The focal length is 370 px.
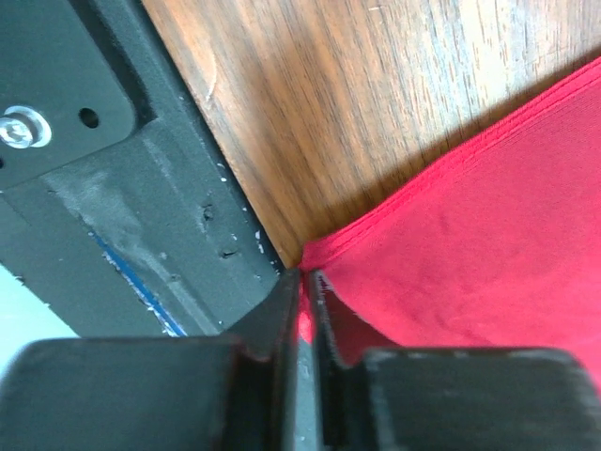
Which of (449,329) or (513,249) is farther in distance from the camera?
(449,329)

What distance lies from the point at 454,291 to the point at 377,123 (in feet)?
0.244

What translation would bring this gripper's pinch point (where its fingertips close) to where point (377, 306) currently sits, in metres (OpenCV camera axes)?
(0.030, 0.013, 0.004)

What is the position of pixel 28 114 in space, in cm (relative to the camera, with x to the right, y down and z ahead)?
(-8.6, -3.6, 11.3)

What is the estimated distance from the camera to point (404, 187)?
0.127 m

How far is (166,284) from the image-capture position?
0.160m

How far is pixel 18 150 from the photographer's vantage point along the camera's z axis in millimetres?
120

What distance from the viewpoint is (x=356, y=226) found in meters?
0.137

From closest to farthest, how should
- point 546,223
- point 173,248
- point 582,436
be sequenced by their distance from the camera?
point 582,436 → point 546,223 → point 173,248

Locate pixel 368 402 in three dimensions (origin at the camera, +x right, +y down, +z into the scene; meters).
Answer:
(0.006, 0.016, 0.033)

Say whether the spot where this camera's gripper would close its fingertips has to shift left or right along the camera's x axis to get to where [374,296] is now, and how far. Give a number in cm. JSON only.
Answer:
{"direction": "right", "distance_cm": 2.8}

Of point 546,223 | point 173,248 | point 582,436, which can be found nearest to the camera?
point 582,436

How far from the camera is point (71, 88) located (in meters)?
0.108

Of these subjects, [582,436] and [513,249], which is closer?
[582,436]

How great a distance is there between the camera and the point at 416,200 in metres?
0.130

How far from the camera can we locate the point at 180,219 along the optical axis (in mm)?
141

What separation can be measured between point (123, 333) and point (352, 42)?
0.164 m

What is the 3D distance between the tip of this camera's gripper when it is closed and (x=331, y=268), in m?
0.012

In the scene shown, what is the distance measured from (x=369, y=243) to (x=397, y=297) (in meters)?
0.028

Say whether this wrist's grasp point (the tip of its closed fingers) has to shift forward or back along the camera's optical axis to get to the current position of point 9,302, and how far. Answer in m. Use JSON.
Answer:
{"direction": "forward", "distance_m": 0.021}

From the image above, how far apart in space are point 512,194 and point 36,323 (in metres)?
0.217

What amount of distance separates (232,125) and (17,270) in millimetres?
120

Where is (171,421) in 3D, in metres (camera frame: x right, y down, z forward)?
(-0.011, 0.015, 0.030)

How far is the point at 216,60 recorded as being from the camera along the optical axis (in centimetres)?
10.9

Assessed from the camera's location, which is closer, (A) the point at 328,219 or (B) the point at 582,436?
(B) the point at 582,436

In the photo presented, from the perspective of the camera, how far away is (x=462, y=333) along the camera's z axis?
158 mm

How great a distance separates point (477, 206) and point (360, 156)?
4.5 centimetres
